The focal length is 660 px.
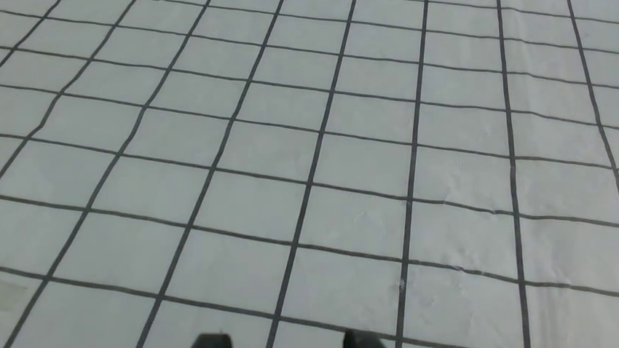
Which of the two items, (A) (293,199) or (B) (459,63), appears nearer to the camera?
(A) (293,199)

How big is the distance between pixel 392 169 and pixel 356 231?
49 mm

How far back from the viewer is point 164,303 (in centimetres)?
26.2

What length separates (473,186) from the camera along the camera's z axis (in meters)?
0.329

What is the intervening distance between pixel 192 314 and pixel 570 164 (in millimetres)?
208

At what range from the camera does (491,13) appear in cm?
46.3

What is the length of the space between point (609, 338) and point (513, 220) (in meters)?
0.068

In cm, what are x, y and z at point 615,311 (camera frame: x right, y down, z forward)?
(12.4, 5.6, 27.6)

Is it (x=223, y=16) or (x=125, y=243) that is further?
(x=223, y=16)

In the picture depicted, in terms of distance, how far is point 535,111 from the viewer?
38.0 cm

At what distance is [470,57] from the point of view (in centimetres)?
41.9

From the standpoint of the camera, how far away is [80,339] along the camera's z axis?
0.246 metres

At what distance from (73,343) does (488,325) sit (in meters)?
0.163

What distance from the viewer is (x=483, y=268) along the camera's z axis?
0.946ft

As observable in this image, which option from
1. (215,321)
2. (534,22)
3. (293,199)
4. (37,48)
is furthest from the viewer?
(534,22)

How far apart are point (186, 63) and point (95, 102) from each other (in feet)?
0.208

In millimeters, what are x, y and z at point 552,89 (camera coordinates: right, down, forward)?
(141, -49, 398)

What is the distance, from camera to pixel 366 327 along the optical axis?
260mm

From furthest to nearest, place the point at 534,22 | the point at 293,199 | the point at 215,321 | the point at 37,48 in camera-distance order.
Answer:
the point at 534,22 > the point at 37,48 > the point at 293,199 > the point at 215,321

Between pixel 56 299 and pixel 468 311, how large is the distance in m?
0.167

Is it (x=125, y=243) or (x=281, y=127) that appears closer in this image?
(x=125, y=243)

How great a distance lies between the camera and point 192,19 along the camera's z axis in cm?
43.8

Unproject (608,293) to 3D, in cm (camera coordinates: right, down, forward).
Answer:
(12.4, 5.0, 28.3)
